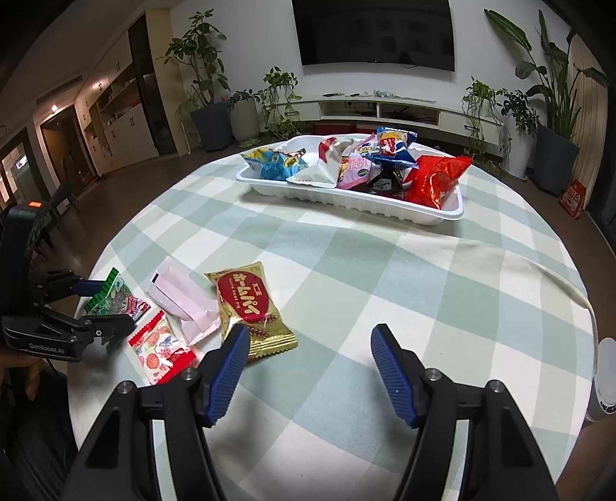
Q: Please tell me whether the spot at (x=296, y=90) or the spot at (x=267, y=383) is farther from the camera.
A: The spot at (x=296, y=90)
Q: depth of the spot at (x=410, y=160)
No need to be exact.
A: Approx. 21 cm
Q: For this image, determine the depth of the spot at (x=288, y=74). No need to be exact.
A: Approx. 162 cm
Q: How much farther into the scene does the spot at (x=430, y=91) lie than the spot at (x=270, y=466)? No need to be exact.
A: Approx. 130 cm
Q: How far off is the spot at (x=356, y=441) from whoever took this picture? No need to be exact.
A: Approx. 10 cm
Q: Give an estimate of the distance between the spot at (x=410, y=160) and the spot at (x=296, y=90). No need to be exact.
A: Approx. 223 cm
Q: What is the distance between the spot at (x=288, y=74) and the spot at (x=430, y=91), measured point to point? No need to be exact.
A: Approx. 126 cm
